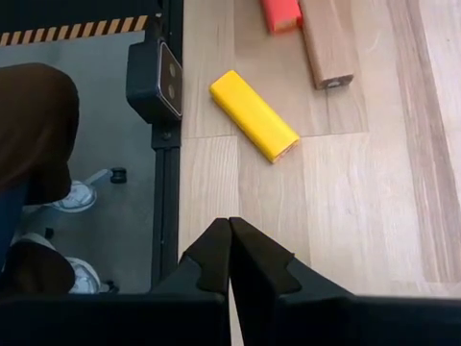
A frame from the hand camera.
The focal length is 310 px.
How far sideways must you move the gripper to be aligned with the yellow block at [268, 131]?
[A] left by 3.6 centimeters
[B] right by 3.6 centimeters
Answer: [B] right by 3.6 centimeters
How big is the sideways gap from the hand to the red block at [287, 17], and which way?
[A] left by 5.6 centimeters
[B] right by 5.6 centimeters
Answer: [B] right by 5.6 centimeters
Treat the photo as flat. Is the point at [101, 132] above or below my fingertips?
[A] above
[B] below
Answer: [A] above
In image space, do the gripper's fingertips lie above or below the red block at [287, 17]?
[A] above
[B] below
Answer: [B] below
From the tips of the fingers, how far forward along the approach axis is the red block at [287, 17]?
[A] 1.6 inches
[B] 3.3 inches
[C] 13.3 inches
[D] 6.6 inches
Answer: [D] 6.6 inches
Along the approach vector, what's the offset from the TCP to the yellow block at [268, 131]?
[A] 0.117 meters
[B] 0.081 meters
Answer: [A] 0.117 meters
